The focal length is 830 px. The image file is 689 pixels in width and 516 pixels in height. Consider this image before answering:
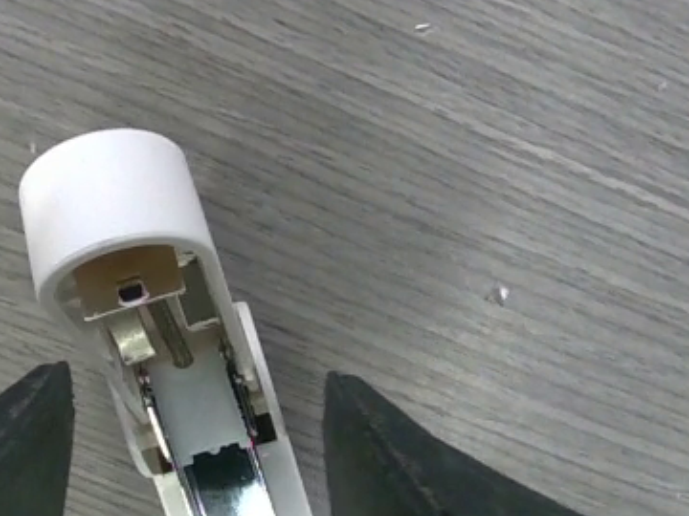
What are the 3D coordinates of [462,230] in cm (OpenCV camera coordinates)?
(2.2, -0.5, 16.8)

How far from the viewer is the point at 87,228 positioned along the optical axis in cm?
9.0

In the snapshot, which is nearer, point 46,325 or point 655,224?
point 46,325

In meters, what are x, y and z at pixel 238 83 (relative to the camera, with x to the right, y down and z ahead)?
(-0.021, -0.033, 0.158)

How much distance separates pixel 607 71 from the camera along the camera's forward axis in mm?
171

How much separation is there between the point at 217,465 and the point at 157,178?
0.225ft

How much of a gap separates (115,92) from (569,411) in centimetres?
11.1

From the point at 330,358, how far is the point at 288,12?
67 millimetres

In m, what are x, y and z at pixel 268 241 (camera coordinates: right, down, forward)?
(-0.015, -0.003, 0.162)

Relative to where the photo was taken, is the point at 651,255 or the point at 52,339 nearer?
the point at 52,339

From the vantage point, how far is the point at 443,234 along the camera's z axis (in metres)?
0.168

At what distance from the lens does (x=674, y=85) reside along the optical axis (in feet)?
0.568

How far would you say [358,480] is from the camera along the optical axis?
0.116 metres

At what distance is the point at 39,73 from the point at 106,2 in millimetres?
18

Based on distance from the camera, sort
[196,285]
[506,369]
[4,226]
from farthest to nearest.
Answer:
[506,369]
[4,226]
[196,285]

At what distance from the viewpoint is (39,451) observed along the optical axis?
118 millimetres

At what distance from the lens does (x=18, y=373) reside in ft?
0.509

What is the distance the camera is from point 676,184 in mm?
175

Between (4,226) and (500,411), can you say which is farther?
(500,411)

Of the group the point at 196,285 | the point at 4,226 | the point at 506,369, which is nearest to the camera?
the point at 196,285

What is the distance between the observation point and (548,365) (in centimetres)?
17.4

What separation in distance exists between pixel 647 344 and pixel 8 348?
128 millimetres

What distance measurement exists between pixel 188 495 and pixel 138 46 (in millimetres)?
84
